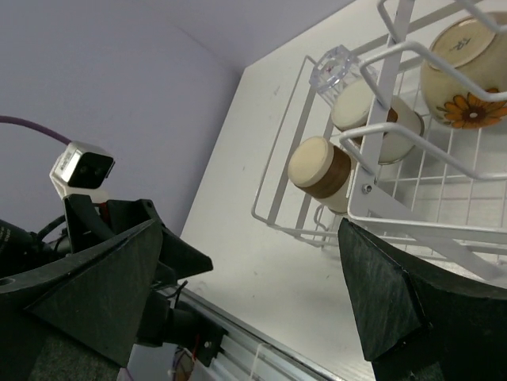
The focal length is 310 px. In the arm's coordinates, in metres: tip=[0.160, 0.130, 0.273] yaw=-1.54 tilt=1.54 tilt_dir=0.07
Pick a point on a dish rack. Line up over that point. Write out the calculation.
Dish rack: at (436, 204)
Going straight down, the gripper lands at: (476, 322)
Offset right in the image ≈ 0.006 m (as if seen from straight overhead; perspective puts the point's pixel left of the landing spot)
Offset up in the image ≈ 0.129 m
Image right, in the arm's axes = (cos(yaw), sin(yaw)) = (cos(-1.54), sin(-1.54)) = (0.031, -1.000)
Image up, in the arm's axes = (-sin(yaw), cos(yaw)) = (1.000, 0.031)
Move = offset right × image right + offset up × image up = 0.006 × (0.031, -1.000) + 0.129 × (1.000, 0.031) = (0.129, -0.002) m
New position = tip + move = (0.160, 0.130) + (0.129, -0.002) = (0.289, 0.128) m
Distance to move = √(0.129² + (-0.002)²) = 0.129 m
Lined up before the move (within 0.02 m)? 0.129 ≥ 0.02, so no
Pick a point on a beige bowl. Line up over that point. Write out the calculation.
Beige bowl: at (476, 51)
Going straight down, the gripper lands at: (476, 322)
Offset right in the image ≈ 0.115 m
Offset up in the image ≈ 0.191 m
Image right, in the arm's axes = (cos(yaw), sin(yaw)) = (cos(-1.54), sin(-1.54)) = (0.031, -1.000)
Image up, in the arm's axes = (-sin(yaw), cos(yaw)) = (1.000, 0.031)
Move = offset right × image right + offset up × image up = 0.115 × (0.031, -1.000) + 0.191 × (1.000, 0.031) = (0.195, -0.109) m
New position = tip + move = (0.160, 0.130) + (0.195, -0.109) = (0.355, 0.021) m
Distance to move = √(0.195² + (-0.109)²) = 0.223 m
Lined up before the move (within 0.02 m)? 0.223 ≥ 0.02, so no
